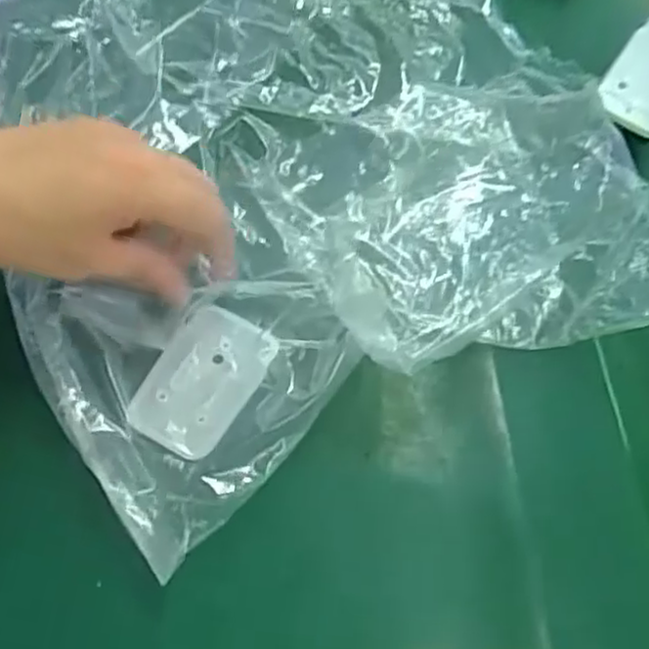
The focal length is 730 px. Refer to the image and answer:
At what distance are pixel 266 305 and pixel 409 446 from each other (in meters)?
0.090

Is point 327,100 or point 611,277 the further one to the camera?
point 327,100

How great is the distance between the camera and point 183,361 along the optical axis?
1.052 ft

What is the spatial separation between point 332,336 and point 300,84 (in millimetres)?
169

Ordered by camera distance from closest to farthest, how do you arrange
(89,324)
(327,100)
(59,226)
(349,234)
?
(59,226), (89,324), (349,234), (327,100)

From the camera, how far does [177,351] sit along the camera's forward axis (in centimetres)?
32.3

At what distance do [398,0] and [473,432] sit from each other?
25.2 centimetres

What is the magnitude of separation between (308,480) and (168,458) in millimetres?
63

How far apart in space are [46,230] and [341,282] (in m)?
0.145

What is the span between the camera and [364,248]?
0.361m

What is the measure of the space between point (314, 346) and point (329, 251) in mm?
69

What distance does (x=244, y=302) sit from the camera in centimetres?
34.1

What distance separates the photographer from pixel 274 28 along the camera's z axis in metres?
0.417

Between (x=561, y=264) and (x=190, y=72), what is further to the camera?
(x=190, y=72)

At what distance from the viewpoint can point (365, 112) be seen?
0.394 m

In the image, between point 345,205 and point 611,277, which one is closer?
point 611,277

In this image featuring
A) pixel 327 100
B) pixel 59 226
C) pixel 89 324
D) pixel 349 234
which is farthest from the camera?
pixel 327 100

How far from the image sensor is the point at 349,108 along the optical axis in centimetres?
39.6

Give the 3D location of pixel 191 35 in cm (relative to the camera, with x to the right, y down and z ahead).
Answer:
(-7.6, -16.5, 41.4)

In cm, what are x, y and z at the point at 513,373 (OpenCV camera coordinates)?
(8.4, 2.2, 34.0)

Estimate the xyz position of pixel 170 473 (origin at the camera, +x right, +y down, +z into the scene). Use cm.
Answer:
(-6.4, 6.2, 30.2)

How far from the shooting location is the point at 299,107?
1.312ft

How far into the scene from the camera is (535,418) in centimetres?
34.0
